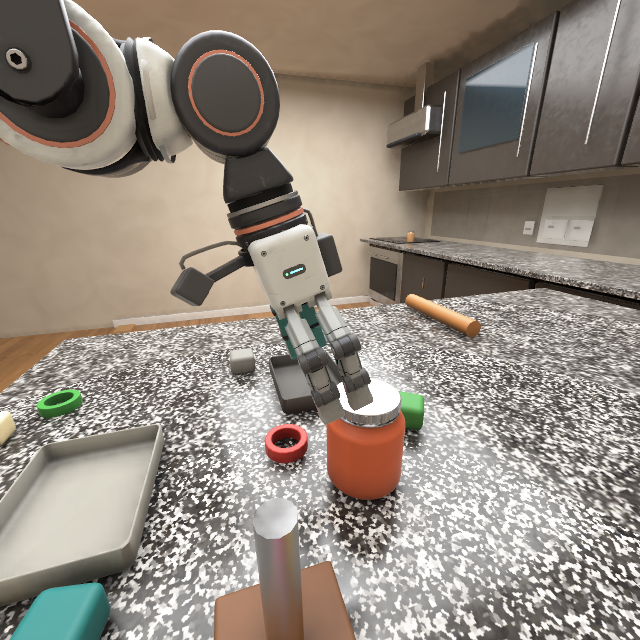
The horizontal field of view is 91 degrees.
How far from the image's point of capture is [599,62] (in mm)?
1823

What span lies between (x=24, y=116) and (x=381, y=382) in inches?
14.44

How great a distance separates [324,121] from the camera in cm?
367.5

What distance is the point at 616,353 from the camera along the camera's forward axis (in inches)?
27.04

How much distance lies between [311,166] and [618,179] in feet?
9.359

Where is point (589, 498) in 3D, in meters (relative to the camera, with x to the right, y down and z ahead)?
(0.299, 0.198, 0.347)

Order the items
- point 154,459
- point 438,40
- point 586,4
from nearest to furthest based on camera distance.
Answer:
point 154,459 → point 586,4 → point 438,40

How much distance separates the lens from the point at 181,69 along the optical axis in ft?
0.638

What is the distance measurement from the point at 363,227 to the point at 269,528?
14.150 ft

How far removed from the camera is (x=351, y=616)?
25.0 cm

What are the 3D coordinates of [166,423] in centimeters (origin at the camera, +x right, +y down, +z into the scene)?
(-23.6, 15.9, 48.2)

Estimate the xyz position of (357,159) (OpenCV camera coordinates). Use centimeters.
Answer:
(46.9, -200.8, 391.9)

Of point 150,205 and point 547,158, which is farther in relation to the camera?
point 150,205

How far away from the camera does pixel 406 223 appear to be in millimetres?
4384

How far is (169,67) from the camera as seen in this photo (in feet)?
0.643

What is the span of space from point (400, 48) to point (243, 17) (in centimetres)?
143.8

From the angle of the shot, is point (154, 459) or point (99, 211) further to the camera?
point (99, 211)

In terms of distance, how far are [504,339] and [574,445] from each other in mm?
381

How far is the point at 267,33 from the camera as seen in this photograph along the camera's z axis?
262.5 centimetres

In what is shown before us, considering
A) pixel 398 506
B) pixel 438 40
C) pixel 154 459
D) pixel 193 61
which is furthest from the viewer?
pixel 438 40

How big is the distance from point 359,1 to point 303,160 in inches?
63.74

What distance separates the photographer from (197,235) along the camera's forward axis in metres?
3.660

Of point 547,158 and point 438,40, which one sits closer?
point 547,158
